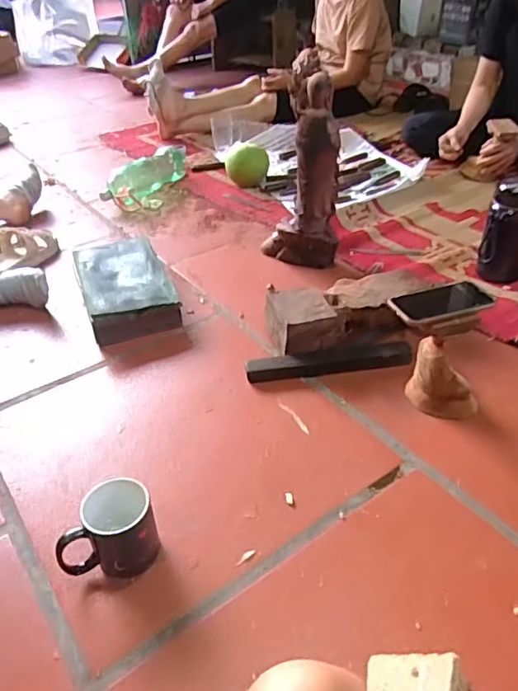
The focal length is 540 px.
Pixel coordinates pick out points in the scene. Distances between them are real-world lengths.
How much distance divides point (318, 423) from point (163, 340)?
36.5 cm

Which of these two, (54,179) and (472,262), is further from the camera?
(54,179)

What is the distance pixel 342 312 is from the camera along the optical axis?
3.281 feet

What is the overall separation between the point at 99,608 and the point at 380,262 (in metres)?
0.950

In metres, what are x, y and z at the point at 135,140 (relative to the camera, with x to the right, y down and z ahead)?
(-0.521, -0.865, 2.287)

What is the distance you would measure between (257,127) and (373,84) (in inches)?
26.96

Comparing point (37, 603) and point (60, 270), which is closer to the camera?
point (37, 603)

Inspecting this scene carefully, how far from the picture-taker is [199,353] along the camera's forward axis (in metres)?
1.045

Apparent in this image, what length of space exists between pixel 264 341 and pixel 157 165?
1023 millimetres

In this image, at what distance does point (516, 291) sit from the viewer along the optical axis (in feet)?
3.805

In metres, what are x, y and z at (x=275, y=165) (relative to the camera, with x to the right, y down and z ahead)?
(0.057, -0.637, 1.914)

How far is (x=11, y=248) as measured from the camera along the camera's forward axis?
4.559ft

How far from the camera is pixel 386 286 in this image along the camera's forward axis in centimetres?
106.2

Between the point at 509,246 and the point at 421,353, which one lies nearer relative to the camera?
the point at 421,353

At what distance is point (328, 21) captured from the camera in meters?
2.426

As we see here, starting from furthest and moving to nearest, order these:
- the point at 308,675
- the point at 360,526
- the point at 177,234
the point at 177,234 > the point at 360,526 > the point at 308,675

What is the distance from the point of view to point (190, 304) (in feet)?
3.942

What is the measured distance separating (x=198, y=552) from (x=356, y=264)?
0.814m

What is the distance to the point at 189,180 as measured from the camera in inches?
72.92

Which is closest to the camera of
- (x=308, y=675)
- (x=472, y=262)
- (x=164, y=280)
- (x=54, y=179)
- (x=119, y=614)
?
(x=308, y=675)

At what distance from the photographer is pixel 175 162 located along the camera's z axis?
6.096ft

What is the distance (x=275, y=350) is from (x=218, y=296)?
0.904 ft

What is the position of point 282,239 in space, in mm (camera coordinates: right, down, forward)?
(57, -258, 1318)
